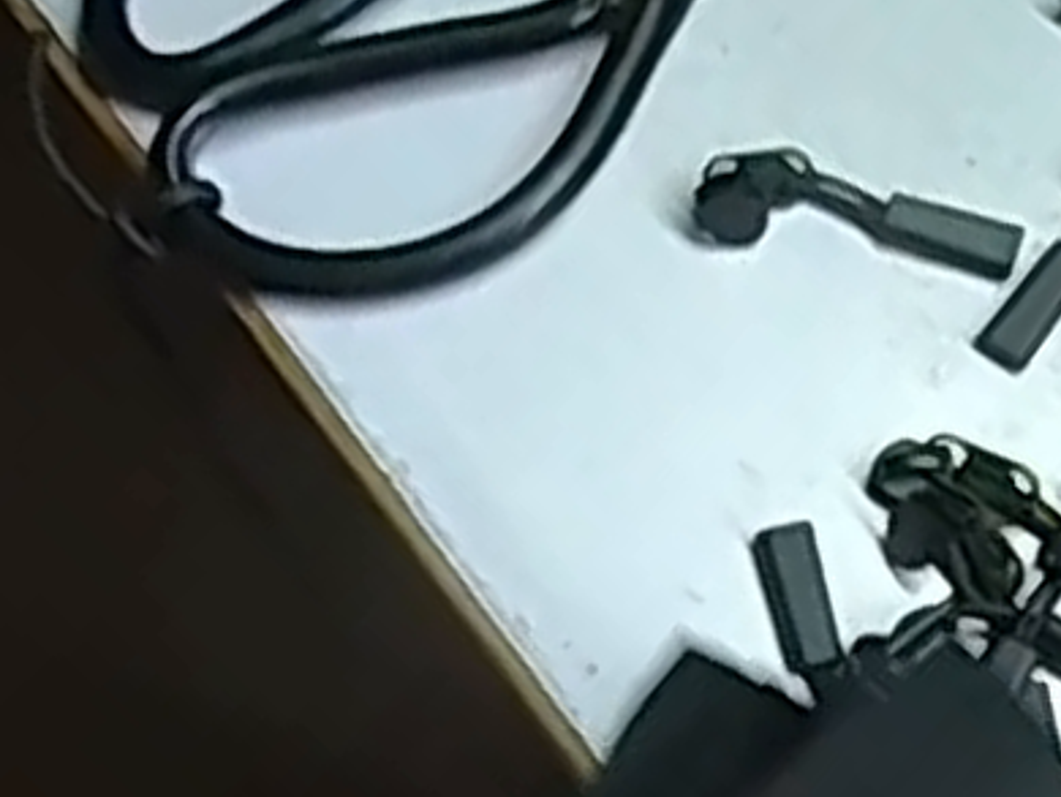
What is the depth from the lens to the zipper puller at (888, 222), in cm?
34.0
